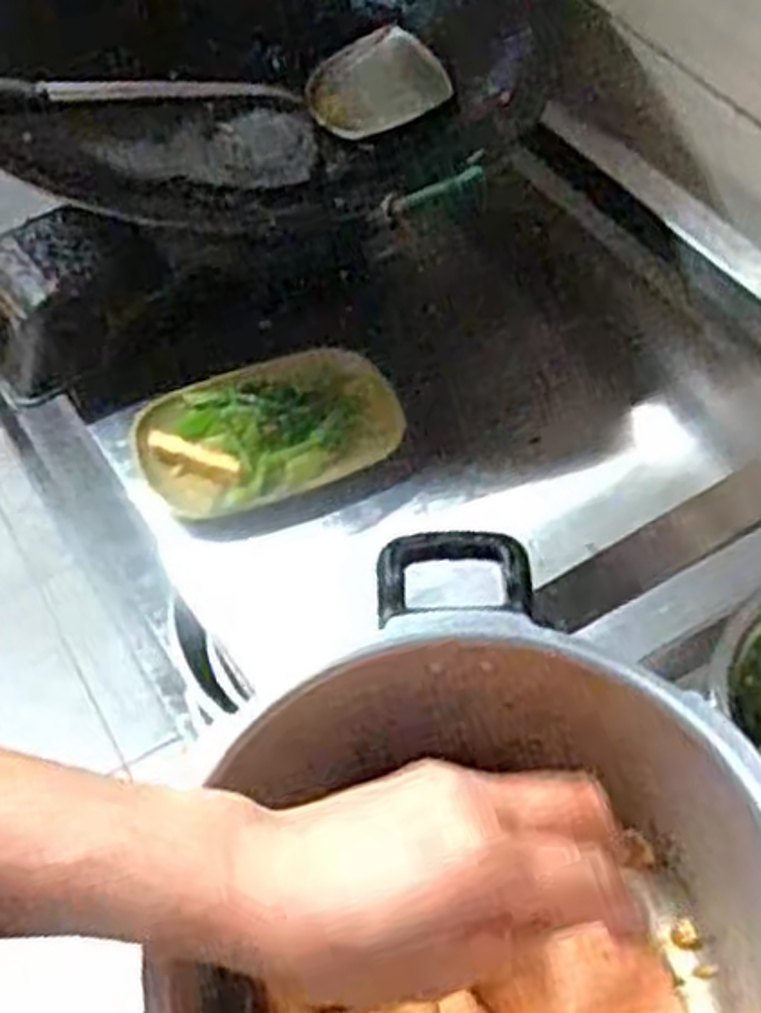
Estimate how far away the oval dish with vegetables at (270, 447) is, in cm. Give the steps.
Opposite edges: (139, 471), (396, 393)
Actual size ~ 20.5 cm
Size in the image = sqrt((396 - 139)**2 + (471 - 393)**2) = 269 px
Focal length ~ 1200 px
Distance from the camera = focal length * actual size / size in the image = 1200 * 20.5 / 269 = 91.4 cm
